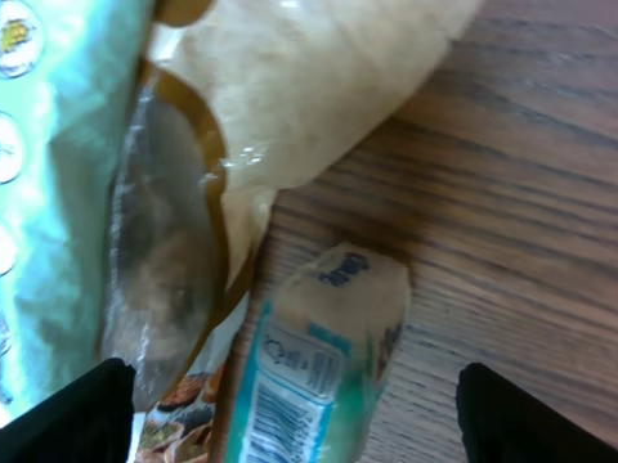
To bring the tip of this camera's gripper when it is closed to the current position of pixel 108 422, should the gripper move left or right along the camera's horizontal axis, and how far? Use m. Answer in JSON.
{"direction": "left", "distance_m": 0.040}

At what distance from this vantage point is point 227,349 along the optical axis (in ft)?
0.441

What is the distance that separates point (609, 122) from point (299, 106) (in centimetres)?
7.7

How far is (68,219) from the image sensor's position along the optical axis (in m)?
0.082

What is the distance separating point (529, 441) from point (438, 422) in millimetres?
74

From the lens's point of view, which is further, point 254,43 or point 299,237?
point 299,237

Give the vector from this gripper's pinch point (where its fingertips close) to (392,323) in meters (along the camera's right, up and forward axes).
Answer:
(0.020, 0.012, 0.005)

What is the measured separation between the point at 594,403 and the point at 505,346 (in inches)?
1.14

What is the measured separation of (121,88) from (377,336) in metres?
0.072

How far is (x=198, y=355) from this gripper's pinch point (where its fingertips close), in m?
0.043

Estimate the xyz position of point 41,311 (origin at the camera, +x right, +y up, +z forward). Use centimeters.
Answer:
(-5.6, -1.7, 8.7)

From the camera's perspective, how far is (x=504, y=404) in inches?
2.95

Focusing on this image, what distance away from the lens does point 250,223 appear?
0.129m

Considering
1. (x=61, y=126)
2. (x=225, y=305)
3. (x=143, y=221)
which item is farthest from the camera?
(x=225, y=305)

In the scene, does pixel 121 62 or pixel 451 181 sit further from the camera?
pixel 451 181

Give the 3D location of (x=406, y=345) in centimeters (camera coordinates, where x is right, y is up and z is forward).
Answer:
(3.1, -3.6, 13.2)

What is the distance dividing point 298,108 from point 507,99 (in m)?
0.055

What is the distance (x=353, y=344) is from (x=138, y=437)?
3.31 inches

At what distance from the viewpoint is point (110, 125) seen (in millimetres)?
82

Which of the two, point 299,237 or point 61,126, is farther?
point 299,237

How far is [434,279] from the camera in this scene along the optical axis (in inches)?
4.91

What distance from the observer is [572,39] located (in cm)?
10.1

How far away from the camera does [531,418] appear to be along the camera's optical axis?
6.8cm

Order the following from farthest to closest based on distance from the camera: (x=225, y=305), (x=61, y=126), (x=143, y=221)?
1. (x=225, y=305)
2. (x=143, y=221)
3. (x=61, y=126)

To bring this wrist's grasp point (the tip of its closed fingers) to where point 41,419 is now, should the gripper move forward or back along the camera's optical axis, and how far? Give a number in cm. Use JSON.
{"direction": "back", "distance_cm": 2.9}

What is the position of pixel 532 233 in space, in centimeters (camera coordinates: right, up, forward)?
(6.1, 0.0, 11.4)

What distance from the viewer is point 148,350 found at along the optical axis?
11.3 centimetres
